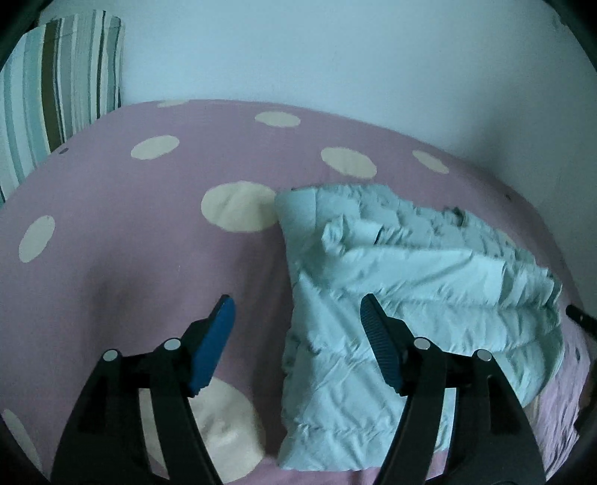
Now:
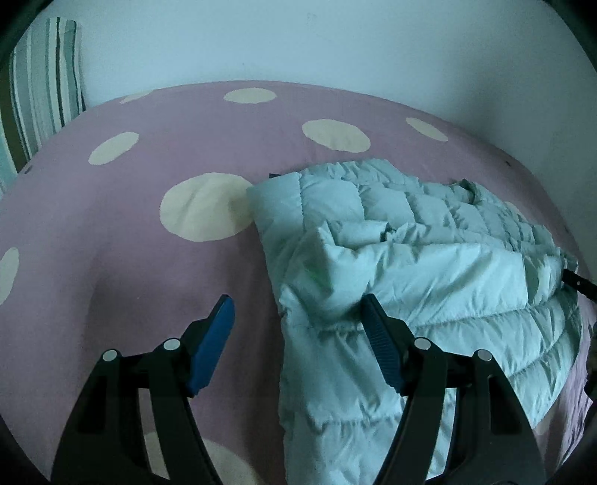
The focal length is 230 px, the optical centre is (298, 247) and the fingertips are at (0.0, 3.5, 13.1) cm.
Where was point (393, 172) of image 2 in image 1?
[391, 195]
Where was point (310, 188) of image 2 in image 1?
[323, 200]
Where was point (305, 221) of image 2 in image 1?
[317, 222]
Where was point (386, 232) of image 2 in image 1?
[380, 231]
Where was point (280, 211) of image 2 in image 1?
[299, 214]
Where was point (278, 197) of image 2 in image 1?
[298, 204]
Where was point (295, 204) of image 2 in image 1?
[311, 210]
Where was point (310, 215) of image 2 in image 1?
[321, 219]
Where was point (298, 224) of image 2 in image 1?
[312, 224]
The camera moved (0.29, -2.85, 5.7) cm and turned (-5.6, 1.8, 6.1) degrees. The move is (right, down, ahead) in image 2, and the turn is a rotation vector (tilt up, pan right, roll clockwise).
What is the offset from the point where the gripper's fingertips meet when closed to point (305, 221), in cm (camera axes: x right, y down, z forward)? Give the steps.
In image 1: (317, 222)
Lens distortion: small
Without the rotation = (317, 222) rotated by (5.6, -1.8, -6.1) degrees = (306, 198)
Parallax in y = 198 − 221 = -23 px
Pixels from centre = 198 − 247 = -49 px
Depth = (focal length × move down − pixels from centre × move ahead) ÷ parallax = (230 × (-2.85) − (-49) × 5.7) ÷ (-23) = (-655.5 − (-279.3)) ÷ (-23) = -376.2 ÷ (-23) = 16.4 cm
Right of the camera = (x − centre x) × depth ÷ focal length = (305 − 298) × 16.4 ÷ 230 = 0.5 cm
Down from the camera = (y − centre y) × depth ÷ focal length = (221 − 247) × 16.4 ÷ 230 = -1.9 cm
From the fingertips = (right, down, depth) − fingertips = (0.5, -1.9, 16.4) − (0.0, 3.5, 13.1) = (0.5, -5.4, 3.3) cm
Between the fingers? no
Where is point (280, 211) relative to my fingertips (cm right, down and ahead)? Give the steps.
In image 1: (299, 214)
Lens distortion: small
Without the rotation = (299, 214) rotated by (5.6, -1.8, -6.1) degrees = (287, 191)
Parallax in y = 191 − 211 = -20 px
Pixels from centre = 191 − 247 = -56 px
Depth = (focal length × move down − pixels from centre × move ahead) ÷ parallax = (230 × (-2.85) − (-56) × 5.7) ÷ (-20) = (-655.5 − (-319.2)) ÷ (-20) = -336.3 ÷ (-20) = 16.8 cm
Right of the camera = (x − centre x) × depth ÷ focal length = (280 − 298) × 16.8 ÷ 230 = -1.3 cm
Down from the camera = (y − centre y) × depth ÷ focal length = (211 − 247) × 16.8 ÷ 230 = -2.6 cm
From the fingertips = (right, down, depth) − fingertips = (-1.3, -2.6, 16.8) − (0.0, 3.5, 13.1) = (-1.3, -6.1, 3.7) cm
Between the fingers? no
